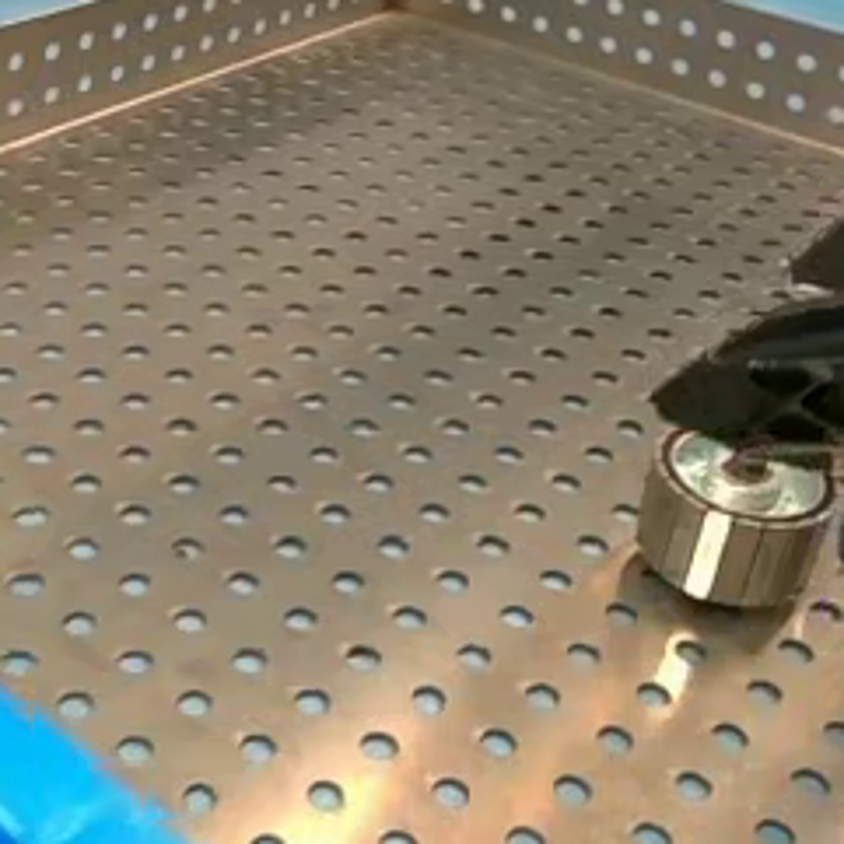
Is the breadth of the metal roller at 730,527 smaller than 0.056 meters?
yes
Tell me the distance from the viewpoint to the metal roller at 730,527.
0.255 meters
